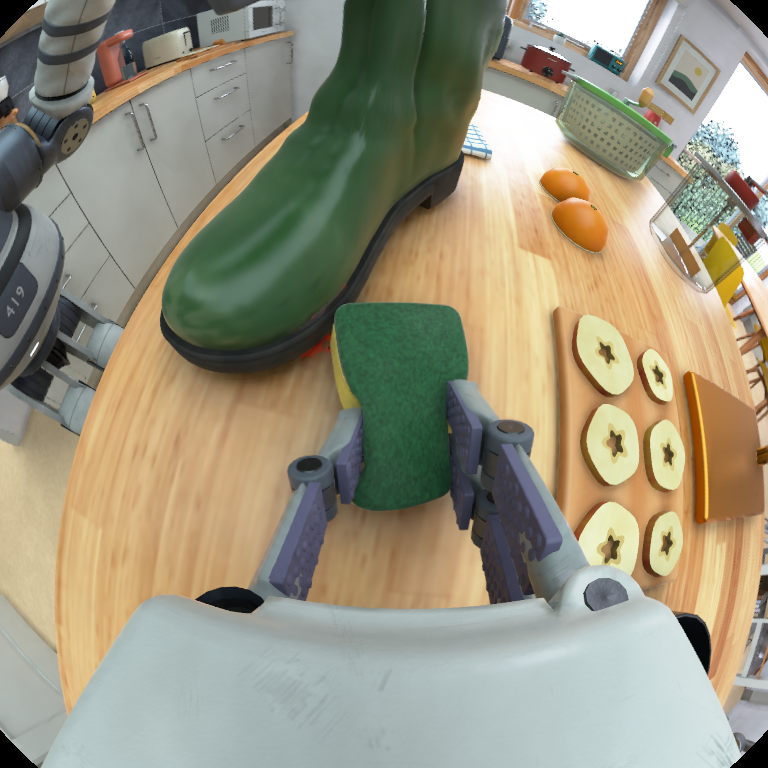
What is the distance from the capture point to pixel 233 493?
13.8 centimetres

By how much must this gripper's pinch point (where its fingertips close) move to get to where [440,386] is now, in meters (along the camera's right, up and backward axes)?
(0.016, 0.024, -0.013)

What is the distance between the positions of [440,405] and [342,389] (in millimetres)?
48

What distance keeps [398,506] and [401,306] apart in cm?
9.3

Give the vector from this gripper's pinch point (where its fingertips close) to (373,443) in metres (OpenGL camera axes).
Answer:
(-0.014, 0.001, 0.004)

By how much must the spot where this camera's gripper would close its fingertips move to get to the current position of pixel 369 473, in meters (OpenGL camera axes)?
(-0.015, -0.010, 0.009)

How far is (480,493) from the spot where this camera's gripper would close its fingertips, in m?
0.040

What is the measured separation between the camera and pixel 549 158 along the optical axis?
1.137ft

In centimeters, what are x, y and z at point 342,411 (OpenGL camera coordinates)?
(-1.9, -1.2, -13.8)

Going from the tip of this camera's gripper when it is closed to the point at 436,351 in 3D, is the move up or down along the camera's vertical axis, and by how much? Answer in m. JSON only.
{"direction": "up", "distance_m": 0.040}

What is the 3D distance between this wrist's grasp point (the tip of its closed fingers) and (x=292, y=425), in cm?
6.4

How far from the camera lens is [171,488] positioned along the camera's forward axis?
5.24 inches

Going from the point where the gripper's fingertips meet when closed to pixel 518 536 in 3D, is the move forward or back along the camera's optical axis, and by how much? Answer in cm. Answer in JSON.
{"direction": "back", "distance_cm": 6.9}

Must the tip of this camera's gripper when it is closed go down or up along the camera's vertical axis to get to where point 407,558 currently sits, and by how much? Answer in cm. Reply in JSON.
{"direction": "down", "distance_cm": 6.1}

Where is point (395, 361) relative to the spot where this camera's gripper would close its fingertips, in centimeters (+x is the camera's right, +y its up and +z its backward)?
(-0.4, 3.5, -1.1)

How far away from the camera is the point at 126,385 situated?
0.149 metres

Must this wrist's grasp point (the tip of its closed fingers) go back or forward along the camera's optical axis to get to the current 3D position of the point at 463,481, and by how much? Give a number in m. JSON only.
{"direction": "back", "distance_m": 0.021}

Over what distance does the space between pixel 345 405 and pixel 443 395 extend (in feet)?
0.158

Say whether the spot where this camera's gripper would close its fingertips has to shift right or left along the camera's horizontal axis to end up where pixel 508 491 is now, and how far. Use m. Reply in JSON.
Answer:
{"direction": "right", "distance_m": 0.021}

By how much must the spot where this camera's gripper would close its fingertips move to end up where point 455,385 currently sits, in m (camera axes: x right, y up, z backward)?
(0.020, 0.024, 0.000)
